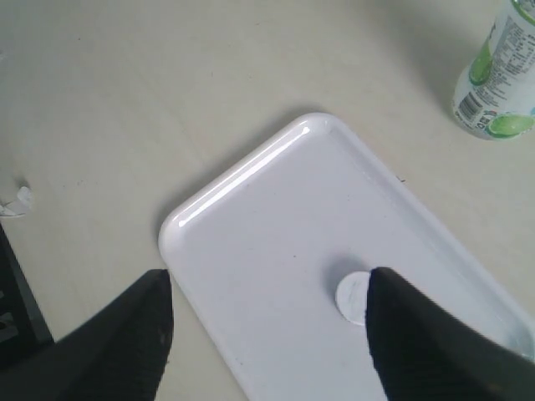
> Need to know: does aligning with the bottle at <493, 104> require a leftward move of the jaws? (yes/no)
No
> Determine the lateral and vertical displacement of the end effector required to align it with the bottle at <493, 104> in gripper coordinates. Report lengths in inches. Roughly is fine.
Right 6 in, up 1 in
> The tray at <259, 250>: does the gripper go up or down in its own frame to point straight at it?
Down
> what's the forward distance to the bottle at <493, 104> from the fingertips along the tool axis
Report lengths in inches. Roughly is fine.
Approx. 8 in
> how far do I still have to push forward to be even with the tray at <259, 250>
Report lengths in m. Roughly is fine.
Approx. 0.21 m
